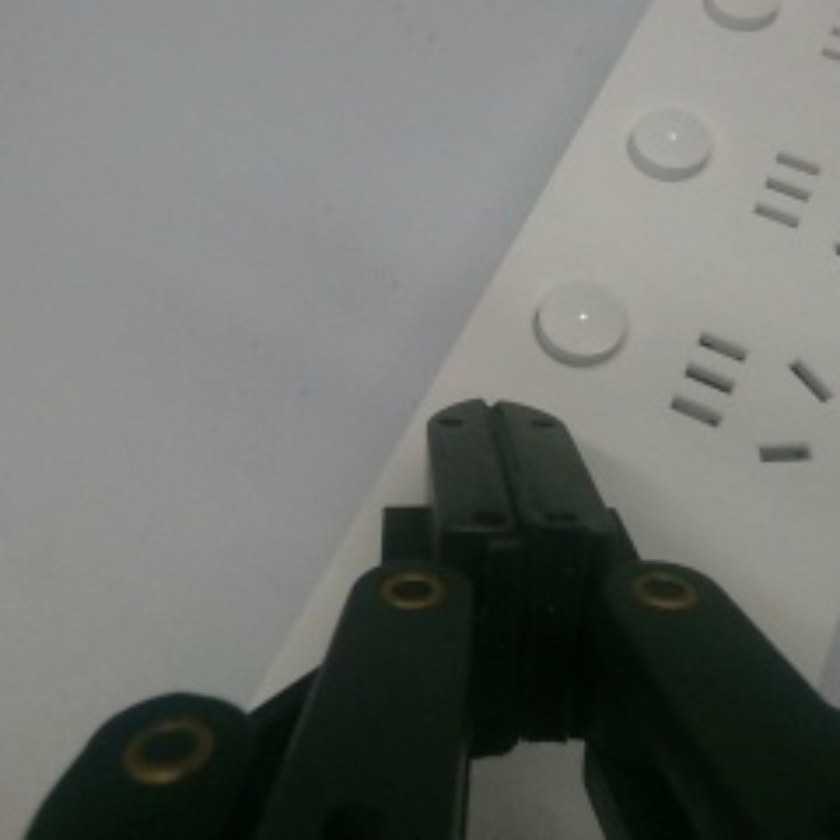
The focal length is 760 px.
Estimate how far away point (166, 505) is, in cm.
15.1
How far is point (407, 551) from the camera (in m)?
0.086
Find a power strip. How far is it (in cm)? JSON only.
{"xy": [701, 316], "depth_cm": 13.2}
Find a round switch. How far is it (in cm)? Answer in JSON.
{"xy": [579, 316], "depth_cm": 13.1}
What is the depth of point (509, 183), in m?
0.184
